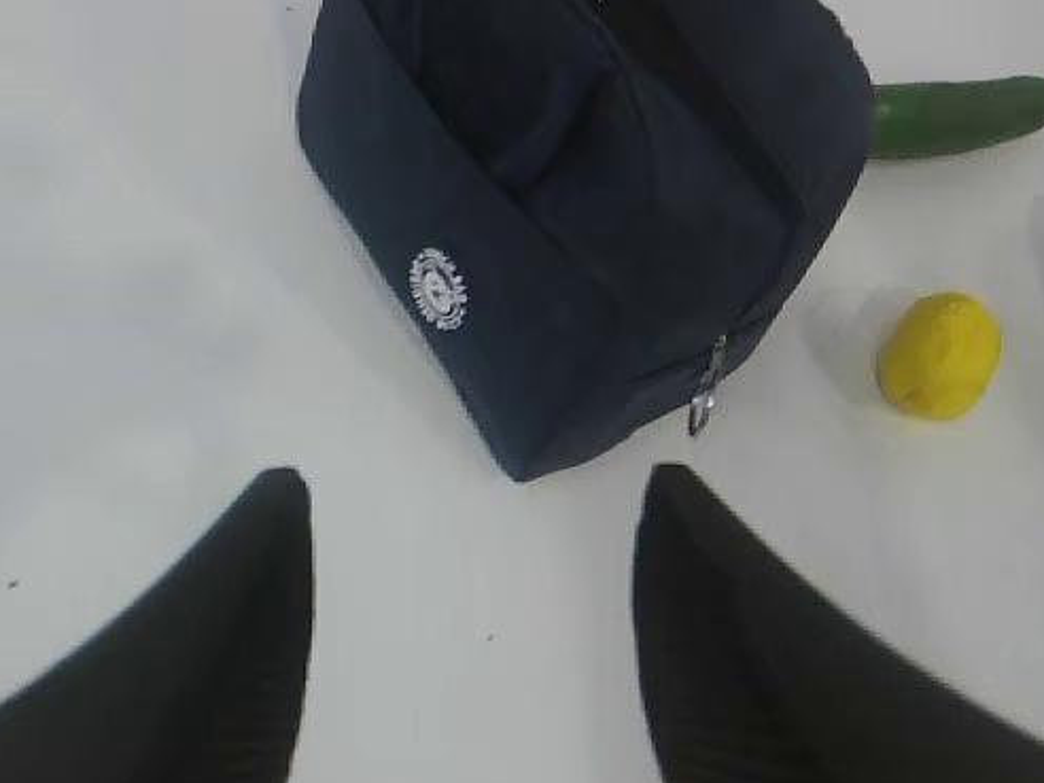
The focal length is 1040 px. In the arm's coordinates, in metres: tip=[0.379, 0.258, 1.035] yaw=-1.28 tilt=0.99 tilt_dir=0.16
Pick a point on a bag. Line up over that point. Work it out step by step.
Bag: at (586, 119)
Spot straight below the gripper: below the image
Gap right in the image ≈ 0.063 m
Gap up in the image ≈ 0.195 m
Image right, in the arm's axes = (cos(yaw), sin(yaw)) = (cos(-1.28), sin(-1.28)) = (0.287, -0.958)
Image up, in the arm's axes = (-sin(yaw), cos(yaw)) = (0.958, 0.287)
Move = gap right × image right + gap up × image up = 0.063 × (0.287, -0.958) + 0.195 × (0.958, 0.287) = (0.205, -0.004) m
Target = tip + move = (0.379, 0.258) + (0.205, -0.004) = (0.584, 0.254) m
Distance to move = √(0.205² + (-0.004)²) = 0.205 m
Lined up already (within 0.02 m)? 0.205 ≥ 0.02, so no
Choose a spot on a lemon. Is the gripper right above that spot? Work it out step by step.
Lemon: at (938, 359)
Spot straight below the gripper: below the image
Gap right in the image ≈ 0.269 m
Gap up in the image ≈ 0.201 m
Image right, in the arm's axes = (cos(yaw), sin(yaw)) = (cos(-1.28), sin(-1.28)) = (0.287, -0.958)
Image up, in the arm's axes = (-sin(yaw), cos(yaw)) = (0.958, 0.287)
Move = gap right × image right + gap up × image up = 0.269 × (0.287, -0.958) + 0.201 × (0.958, 0.287) = (0.270, -0.200) m
Target = tip + move = (0.379, 0.258) + (0.270, -0.200) = (0.649, 0.058) m
Distance to move = √(0.270² + (-0.200)²) = 0.336 m
Lined up (within 0.02 m)? 0.336 ≥ 0.02, so no
